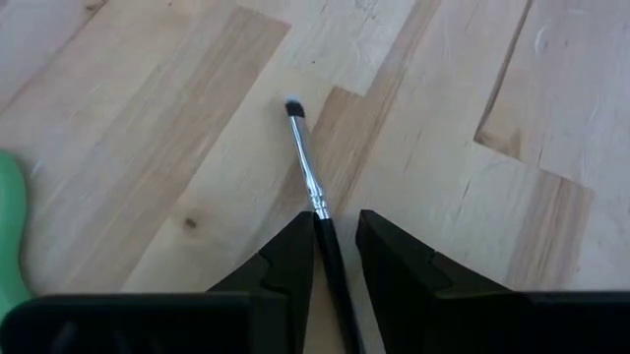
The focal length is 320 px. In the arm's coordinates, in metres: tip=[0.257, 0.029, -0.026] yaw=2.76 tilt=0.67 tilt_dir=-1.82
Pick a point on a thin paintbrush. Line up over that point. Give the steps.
Thin paintbrush: at (306, 167)
Where the gripper would land: (343, 230)
Gap right in the picture ≈ -0.012 m
Gap up in the picture ≈ 0.022 m
Picture right, in the arm's axes = (cos(yaw), sin(yaw)) = (cos(2.76), sin(2.76)) = (-0.928, 0.372)
Picture up, in the arm's axes = (-sin(yaw), cos(yaw)) = (-0.372, -0.928)
Move = gap right × picture right + gap up × picture up = -0.012 × (-0.928, 0.372) + 0.022 × (-0.372, -0.928) = (0.003, -0.025) m
Target = tip + move = (0.257, 0.029) + (0.003, -0.025) = (0.260, 0.004) m
Length of the move = √(0.003² + (-0.025)²) = 0.025 m
Lined up before the move (within 0.02 m)? 0.025 ≥ 0.02, so no
